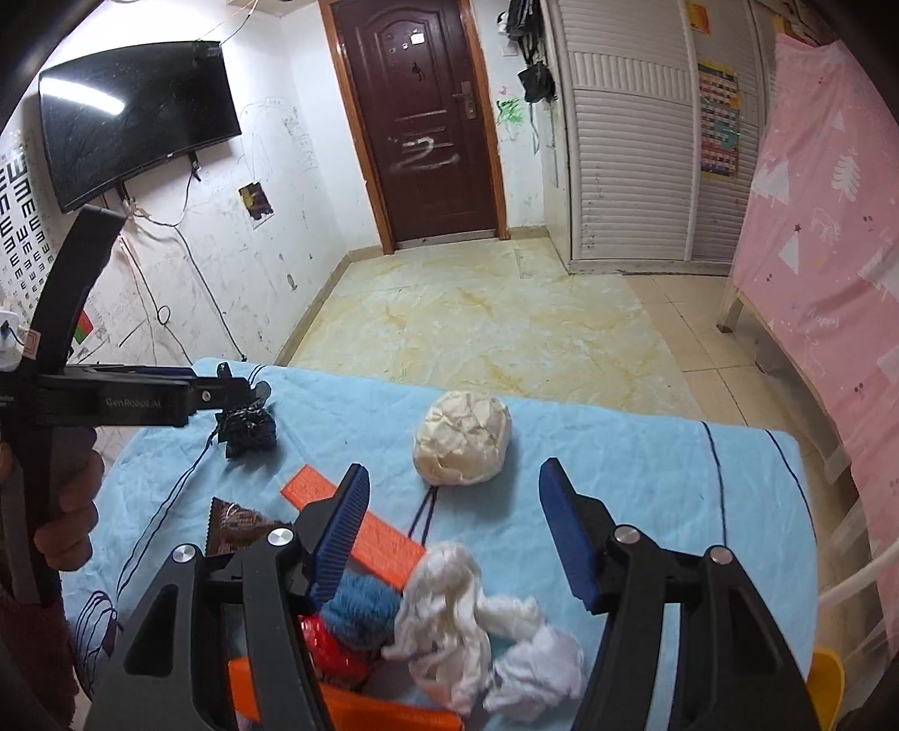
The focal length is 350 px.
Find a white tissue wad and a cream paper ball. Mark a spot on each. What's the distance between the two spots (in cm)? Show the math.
White tissue wad: pixel (466, 613), depth ~ 11.4 cm
Cream paper ball: pixel (461, 439), depth ~ 16.9 cm
Gap across the image ~ 6.3 cm
Depth gap = 16.9 - 11.4 = 5.5 cm
Straight-line distance = sqrt(gap across the image**2 + depth gap**2) = sqrt(6.3**2 + 5.5**2) = 8.4 cm
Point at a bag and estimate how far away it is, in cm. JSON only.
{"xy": [250, 430], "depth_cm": 20.4}
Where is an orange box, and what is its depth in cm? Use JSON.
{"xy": [390, 551], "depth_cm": 14.0}
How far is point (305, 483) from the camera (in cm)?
17.1
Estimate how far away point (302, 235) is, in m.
1.766
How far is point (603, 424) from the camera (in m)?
0.194
